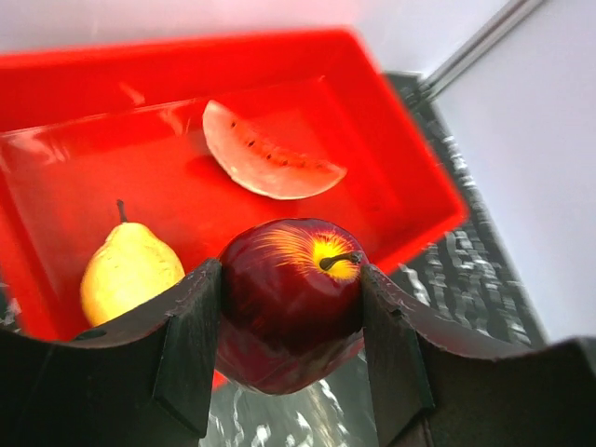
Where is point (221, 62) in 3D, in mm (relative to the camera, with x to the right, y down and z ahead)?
(-85, -179, 393)

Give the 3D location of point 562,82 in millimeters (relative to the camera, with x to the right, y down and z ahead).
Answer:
(377, -207, 514)

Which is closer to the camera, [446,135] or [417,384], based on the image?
[417,384]

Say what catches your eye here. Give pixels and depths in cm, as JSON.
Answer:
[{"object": "watermelon slice", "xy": [270, 169], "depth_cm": 37.8}, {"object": "yellow pear", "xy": [127, 274], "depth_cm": 24.4}, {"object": "apple", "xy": [289, 294], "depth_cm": 12.8}]

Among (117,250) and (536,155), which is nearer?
(117,250)

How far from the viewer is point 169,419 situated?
0.08m

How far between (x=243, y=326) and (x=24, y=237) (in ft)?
0.86

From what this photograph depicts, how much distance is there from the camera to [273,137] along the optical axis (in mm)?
453

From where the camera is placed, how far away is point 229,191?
0.40 m

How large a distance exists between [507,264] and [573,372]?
0.61 metres

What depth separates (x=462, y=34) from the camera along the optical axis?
580mm

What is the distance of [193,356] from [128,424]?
3.3 cm

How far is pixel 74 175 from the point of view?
1.100 ft

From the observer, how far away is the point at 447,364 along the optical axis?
2.44 inches

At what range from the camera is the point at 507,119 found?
0.59 m

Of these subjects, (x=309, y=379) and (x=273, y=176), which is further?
(x=273, y=176)

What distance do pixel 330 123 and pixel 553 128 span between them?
1.104 feet

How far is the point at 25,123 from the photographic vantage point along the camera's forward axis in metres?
0.32
